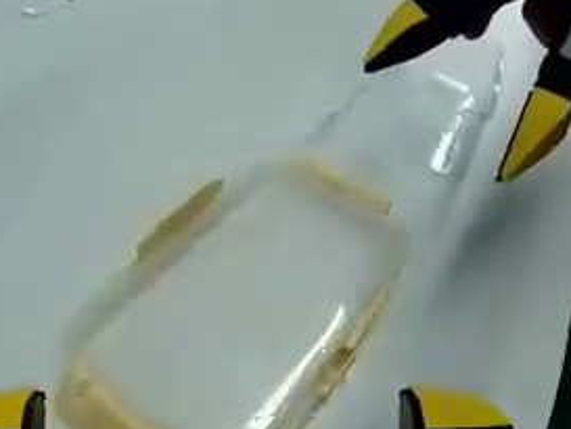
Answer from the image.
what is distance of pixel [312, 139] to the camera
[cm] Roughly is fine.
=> about 31 centimetres
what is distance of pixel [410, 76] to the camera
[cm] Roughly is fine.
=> about 40 centimetres
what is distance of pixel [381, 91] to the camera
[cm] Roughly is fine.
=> about 37 centimetres
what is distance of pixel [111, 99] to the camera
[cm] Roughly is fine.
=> about 31 centimetres
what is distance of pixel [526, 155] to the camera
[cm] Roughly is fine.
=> about 18 centimetres
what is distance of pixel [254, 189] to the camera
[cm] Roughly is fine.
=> about 26 centimetres
